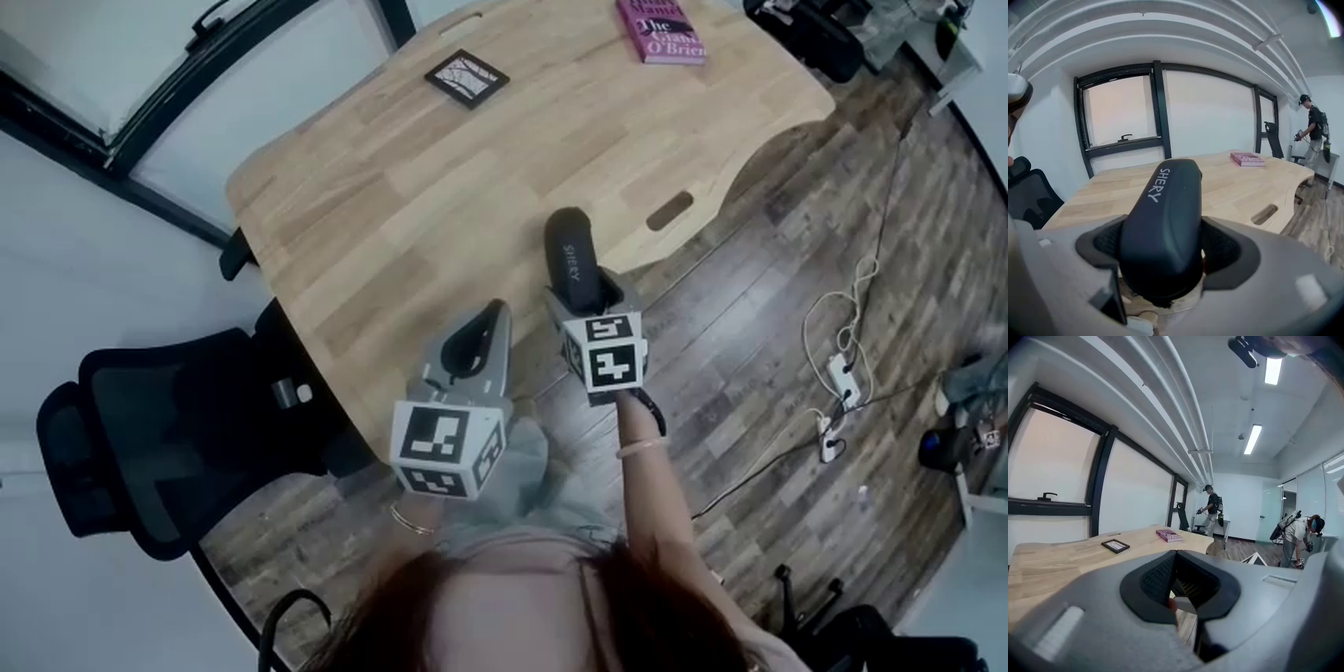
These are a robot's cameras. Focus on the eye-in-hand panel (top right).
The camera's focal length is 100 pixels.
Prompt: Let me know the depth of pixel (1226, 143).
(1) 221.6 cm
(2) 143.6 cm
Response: (2)

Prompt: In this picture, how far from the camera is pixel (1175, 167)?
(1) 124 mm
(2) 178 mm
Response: (1)

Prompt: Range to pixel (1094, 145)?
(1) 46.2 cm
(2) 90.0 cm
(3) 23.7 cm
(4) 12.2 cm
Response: (2)

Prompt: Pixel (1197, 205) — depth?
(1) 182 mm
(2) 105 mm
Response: (2)

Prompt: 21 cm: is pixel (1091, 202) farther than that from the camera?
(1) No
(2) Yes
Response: (2)

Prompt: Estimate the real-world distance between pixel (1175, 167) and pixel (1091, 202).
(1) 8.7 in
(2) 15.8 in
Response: (2)

